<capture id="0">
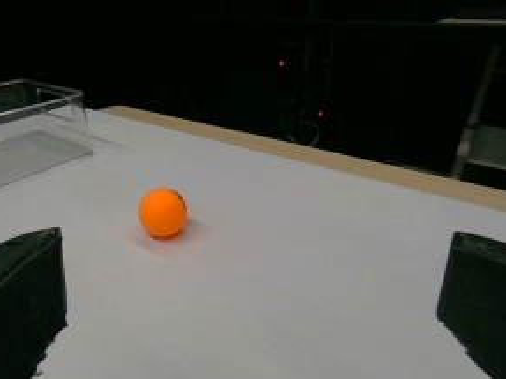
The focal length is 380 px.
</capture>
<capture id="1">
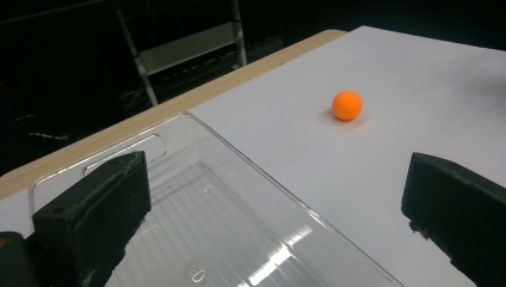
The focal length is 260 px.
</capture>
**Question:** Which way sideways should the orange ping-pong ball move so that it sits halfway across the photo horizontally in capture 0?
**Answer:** Right

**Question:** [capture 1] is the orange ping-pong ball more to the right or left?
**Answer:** Right

